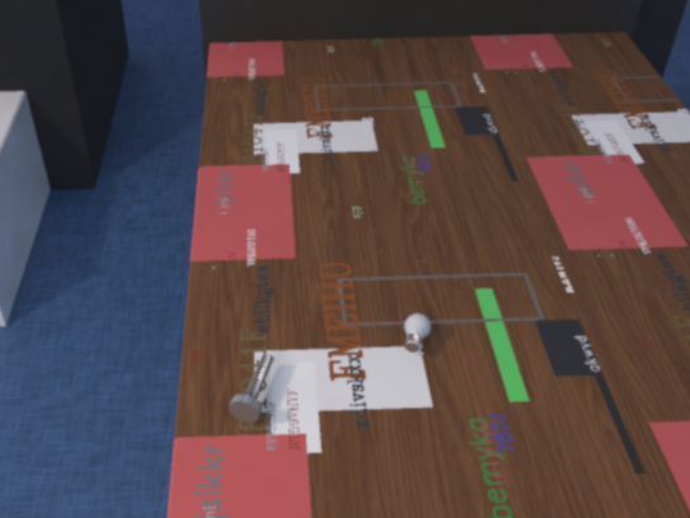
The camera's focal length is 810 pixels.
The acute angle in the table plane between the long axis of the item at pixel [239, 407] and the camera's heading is 12°.
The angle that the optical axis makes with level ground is 39°.
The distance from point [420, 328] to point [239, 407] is 16.4 centimeters.
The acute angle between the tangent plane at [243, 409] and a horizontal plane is 89°.
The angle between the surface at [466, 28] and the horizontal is 89°.
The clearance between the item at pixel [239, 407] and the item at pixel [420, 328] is 10.6 centimeters.
